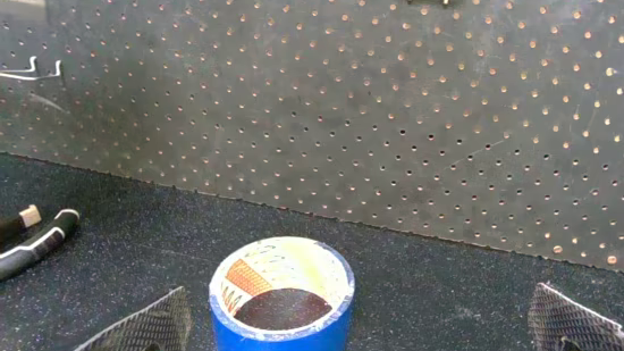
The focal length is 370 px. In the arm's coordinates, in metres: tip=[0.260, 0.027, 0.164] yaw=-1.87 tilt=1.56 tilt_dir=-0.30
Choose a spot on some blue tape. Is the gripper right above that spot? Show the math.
Blue tape: pixel (281, 308)
Where the gripper would land: below the image
Error right in the image ≈ -0.043 m
Error up in the image ≈ 0.121 m
Image right, in the arm's axes = (cos(yaw), sin(yaw)) = (cos(-1.87), sin(-1.87)) = (-0.295, -0.956)
Image up, in the arm's axes = (-sin(yaw), cos(yaw)) = (0.956, -0.295)
Move = error right × image right + error up × image up = -0.043 × (-0.295, -0.956) + 0.121 × (0.956, -0.295) = (0.128, 0.005) m
New position = tip + move = (0.260, 0.027) + (0.128, 0.005) = (0.388, 0.032) m
Length of the move = √(0.128² + 0.005²) = 0.128 m
Lined up (within 0.02 m)? 0.128 ≥ 0.02, so no
